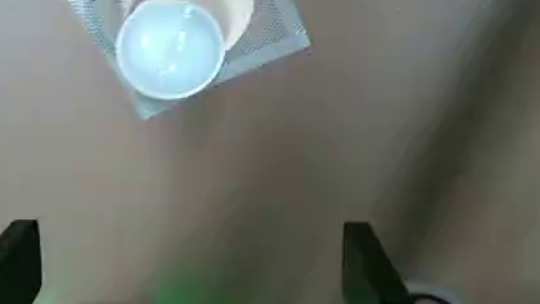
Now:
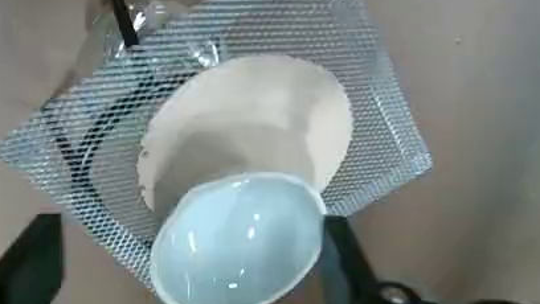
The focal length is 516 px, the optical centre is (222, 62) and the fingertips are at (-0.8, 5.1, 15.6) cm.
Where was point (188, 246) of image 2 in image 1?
[140, 40]
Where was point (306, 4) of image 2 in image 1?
out of view
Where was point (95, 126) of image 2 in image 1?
out of view
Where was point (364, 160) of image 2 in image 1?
[262, 28]
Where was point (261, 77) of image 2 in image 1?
out of view
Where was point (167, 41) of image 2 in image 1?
out of view
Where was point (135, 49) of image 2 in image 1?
out of view
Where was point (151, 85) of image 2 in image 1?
out of view
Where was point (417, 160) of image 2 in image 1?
[298, 37]
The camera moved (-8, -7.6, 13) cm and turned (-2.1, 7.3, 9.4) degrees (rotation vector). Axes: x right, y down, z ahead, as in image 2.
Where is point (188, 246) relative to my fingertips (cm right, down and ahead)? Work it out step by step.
In image 1: (140, 40)
Lens distortion: small
With the camera's turn undone = (140, 40) rotated by (2.1, -7.3, -9.4) degrees = (67, 40)
Shift in y = 40 - 246 = -206 px
Pixels from centre = 40 - 62 = -22 px
Depth = (focal length * move down - pixels from centre * move ahead) / shift = (516 * (-7.6) - (-22) * 13) / (-206) = (-3921.6 - (-286)) / (-206) = -3635.6 / (-206) = 17.6 cm
Right of the camera = (x - centre x) * depth / focal length = (188 - 222) * 17.6 / 516 = -1.2 cm
Down from the camera = (y - centre y) * depth / focal length = (246 - 62) * 17.6 / 516 = 6.3 cm
Offset = (right, down, depth) - fingertips = (-1.2, 6.3, 17.6) - (-0.8, 5.1, 15.6) = (-0.4, 1.2, 2.0) cm
Would the fingertips close on that exact spot? no
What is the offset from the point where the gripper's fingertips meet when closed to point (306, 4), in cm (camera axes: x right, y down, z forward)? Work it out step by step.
In image 1: out of view, so can't triangulate
Depth by eye: about 16.8 cm
Right of the camera = (x - centre x) * depth / focal length = (306 - 222) * 16.8 / 516 = 2.7 cm
Down from the camera = (y - centre y) * depth / focal length = (4 - 62) * 16.8 / 516 = -1.9 cm
Offset = (right, down, depth) - fingertips = (2.7, -1.9, 16.8) - (-0.8, 5.1, 15.6) = (3.5, -7.0, 1.2) cm
Would the fingertips close on that exact spot? no
